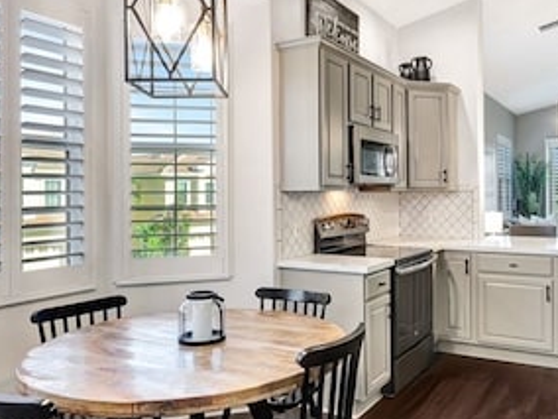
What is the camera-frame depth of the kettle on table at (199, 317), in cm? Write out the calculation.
Opposite edges: (201, 290), (201, 345)
Actual span parallel to the image plane ≈ 21.3 cm
Apparent span = 345 − 290 = 55 px
Focal length ≈ 560 px
Distance from the camera = focal length × actual span / apparent span = 560 × 21.3 / 55 = 216.9 cm
